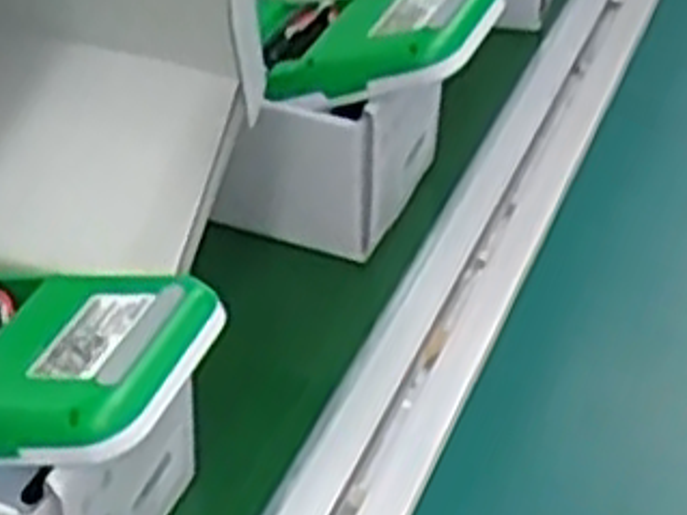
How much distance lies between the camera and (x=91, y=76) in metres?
0.469

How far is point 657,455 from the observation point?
0.497 metres

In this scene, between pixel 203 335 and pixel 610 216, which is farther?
pixel 610 216

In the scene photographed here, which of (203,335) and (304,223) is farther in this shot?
(304,223)

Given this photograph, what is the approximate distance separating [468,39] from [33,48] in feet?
0.547

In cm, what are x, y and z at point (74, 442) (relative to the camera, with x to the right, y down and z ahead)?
(-7.4, 5.1, 36.8)

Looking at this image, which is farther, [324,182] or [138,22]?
[324,182]

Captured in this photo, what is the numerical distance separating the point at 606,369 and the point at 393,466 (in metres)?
0.093

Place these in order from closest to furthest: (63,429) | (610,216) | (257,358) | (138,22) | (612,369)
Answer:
(63,429) < (138,22) < (612,369) < (610,216) < (257,358)

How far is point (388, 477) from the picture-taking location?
1.603ft

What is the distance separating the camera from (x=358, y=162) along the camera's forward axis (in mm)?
550

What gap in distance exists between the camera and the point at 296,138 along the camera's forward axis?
1.801ft

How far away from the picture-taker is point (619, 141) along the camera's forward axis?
632mm

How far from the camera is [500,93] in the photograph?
72.4 centimetres

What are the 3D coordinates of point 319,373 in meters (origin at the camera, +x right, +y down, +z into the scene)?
(-0.012, 0.060, 0.699)

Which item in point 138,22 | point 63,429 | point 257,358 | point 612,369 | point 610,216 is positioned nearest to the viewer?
point 63,429

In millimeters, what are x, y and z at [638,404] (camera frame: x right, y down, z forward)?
(109, 54, 515)

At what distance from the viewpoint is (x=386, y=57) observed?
1.709 ft

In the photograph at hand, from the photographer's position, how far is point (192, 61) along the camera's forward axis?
0.452 m

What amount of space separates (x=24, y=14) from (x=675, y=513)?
286mm

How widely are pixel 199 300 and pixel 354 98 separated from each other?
0.522ft

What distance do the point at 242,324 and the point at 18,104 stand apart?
0.796 ft
